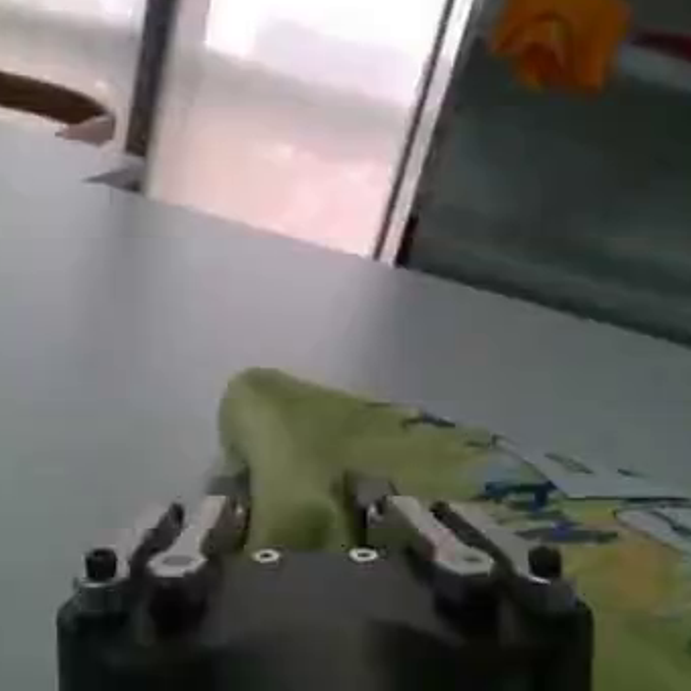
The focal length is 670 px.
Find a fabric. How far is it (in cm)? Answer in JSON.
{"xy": [559, 27], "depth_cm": 99.6}
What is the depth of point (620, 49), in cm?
102.8
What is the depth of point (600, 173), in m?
1.403
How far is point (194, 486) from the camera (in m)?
0.244
